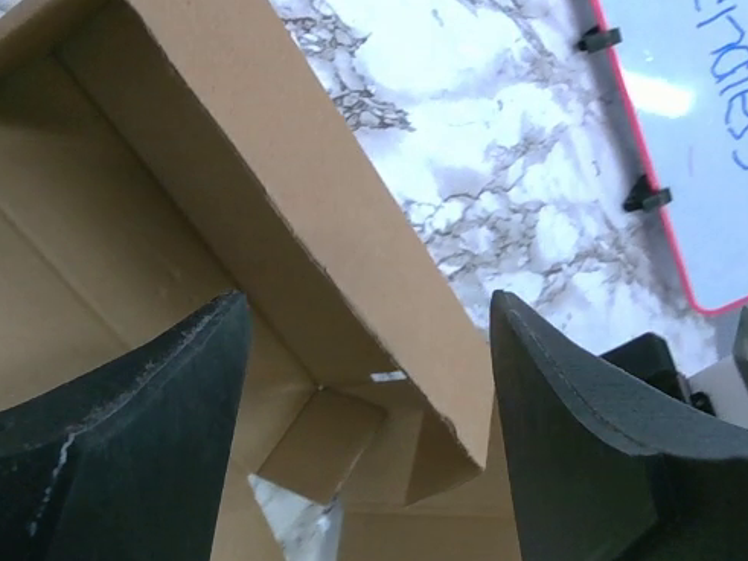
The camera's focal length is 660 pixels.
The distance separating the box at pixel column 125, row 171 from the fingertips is 137 mm.
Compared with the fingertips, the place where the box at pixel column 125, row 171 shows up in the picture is higher.
